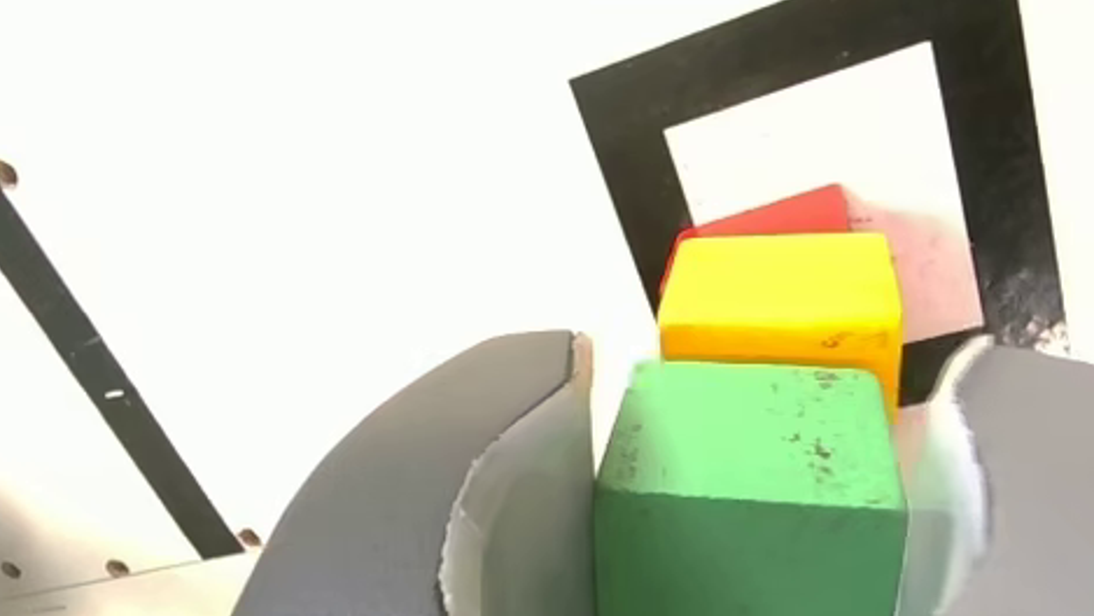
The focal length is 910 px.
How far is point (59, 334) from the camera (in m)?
0.287
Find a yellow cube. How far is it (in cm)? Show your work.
Position in the image: (773, 297)
Opposite edges: (670, 273), (902, 326)
Size in the image = √((902 − 670)² + (326 − 273)²) = 238 px
Physical size ≈ 4.4 cm
Distance = focal length × physical size ÷ size in the image = 910 × 4.4 ÷ 238 = 16.8 cm
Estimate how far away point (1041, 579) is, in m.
0.069
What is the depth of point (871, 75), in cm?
20.1
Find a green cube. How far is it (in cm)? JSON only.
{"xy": [784, 507], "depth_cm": 11.0}
